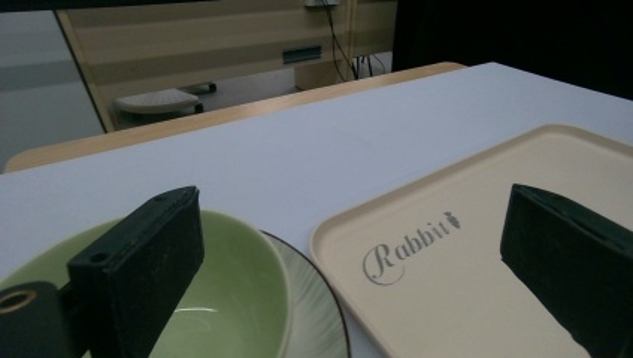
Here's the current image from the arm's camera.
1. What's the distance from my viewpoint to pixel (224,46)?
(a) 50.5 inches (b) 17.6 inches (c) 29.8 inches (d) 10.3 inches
a
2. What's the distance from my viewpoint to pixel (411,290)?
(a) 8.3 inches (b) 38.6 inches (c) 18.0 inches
a
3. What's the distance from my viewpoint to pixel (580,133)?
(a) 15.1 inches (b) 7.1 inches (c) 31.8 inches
a
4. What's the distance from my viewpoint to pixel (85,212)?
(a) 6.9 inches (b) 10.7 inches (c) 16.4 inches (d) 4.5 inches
b
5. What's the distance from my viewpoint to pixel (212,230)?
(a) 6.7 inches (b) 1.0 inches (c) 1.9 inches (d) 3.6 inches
a
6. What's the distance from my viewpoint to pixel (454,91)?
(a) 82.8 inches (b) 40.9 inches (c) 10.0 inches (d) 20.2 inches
d
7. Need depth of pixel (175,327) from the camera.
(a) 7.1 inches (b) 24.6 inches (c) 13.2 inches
a
